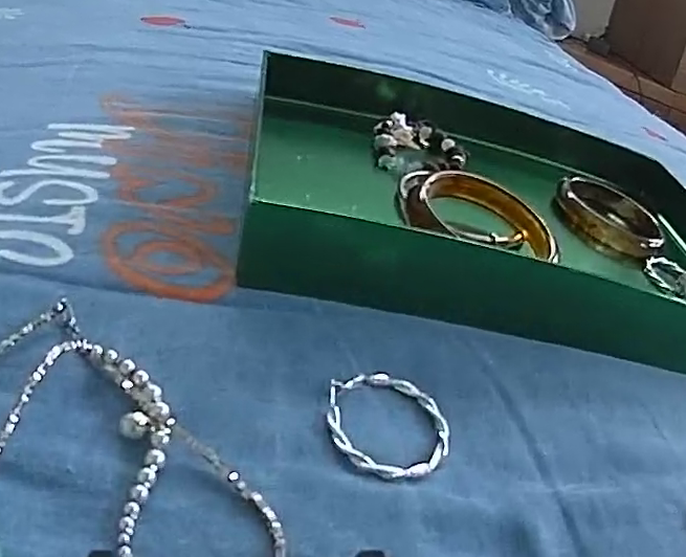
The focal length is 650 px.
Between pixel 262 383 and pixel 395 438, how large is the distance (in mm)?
44

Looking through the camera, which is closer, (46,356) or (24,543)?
(24,543)

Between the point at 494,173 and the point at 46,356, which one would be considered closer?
the point at 46,356

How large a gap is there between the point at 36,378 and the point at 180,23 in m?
0.488

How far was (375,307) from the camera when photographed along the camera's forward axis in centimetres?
23.9

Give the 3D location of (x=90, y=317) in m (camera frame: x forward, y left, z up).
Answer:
(0.202, 0.083, -0.012)

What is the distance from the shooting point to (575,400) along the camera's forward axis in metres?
0.226

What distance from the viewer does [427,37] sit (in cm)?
79.7

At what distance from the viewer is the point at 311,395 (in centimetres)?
19.8

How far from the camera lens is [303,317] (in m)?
0.226

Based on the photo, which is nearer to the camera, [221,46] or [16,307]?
[16,307]

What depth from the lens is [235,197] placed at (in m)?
0.287

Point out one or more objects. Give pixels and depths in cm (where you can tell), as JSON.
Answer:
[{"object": "silver bead necklace", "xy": [153, 469]}, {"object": "green tray", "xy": [509, 320], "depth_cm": 24.7}, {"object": "twisted silver hoop", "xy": [389, 427]}]

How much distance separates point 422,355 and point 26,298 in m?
0.139

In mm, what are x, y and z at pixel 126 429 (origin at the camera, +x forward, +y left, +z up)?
(169, 60, -42)

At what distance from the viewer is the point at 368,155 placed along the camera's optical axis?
0.361 m

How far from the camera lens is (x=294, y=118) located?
1.264ft

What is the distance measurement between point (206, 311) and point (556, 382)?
0.430ft
